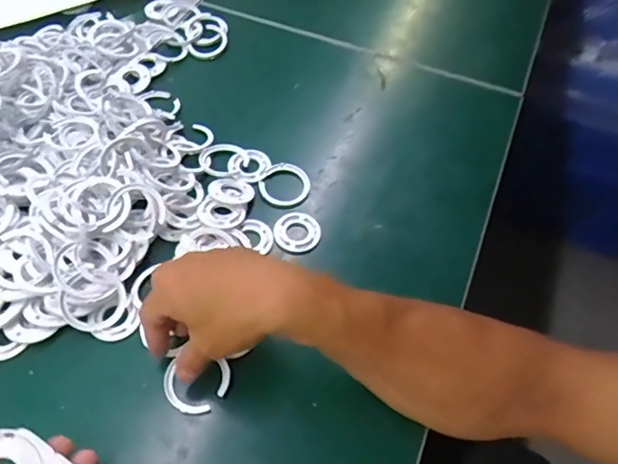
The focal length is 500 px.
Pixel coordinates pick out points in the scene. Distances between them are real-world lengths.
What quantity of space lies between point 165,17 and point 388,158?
0.36 metres

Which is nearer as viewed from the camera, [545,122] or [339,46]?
[339,46]

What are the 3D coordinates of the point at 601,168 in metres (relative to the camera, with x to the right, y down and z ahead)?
(0.700, -0.152, 1.213)

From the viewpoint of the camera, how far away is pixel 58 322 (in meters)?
0.40

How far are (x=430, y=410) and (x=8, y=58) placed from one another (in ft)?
1.74

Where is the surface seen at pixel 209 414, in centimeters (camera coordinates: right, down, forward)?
(-7.7, 14.0, 38.0)

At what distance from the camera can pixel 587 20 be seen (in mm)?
1376

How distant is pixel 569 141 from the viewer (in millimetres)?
1172

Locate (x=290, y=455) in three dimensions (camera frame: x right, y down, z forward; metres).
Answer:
(-0.014, 0.168, 0.374)

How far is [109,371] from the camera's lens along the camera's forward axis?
396 mm

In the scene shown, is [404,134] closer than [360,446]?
No

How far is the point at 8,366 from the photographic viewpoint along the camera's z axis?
1.288ft

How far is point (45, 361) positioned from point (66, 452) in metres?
0.11

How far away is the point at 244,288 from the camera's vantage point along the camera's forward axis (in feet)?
1.03

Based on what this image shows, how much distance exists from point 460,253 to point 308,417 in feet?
0.71

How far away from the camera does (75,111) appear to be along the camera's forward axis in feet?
1.67

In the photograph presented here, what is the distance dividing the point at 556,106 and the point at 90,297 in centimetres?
108.2

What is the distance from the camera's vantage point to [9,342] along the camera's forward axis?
1.315ft

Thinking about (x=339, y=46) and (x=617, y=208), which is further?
(x=617, y=208)

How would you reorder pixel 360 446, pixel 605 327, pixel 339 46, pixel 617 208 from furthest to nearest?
1. pixel 605 327
2. pixel 617 208
3. pixel 339 46
4. pixel 360 446

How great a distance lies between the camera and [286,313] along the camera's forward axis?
0.31 metres

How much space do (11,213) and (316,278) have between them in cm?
28.7

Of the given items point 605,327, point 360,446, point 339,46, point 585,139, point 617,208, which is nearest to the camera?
point 360,446
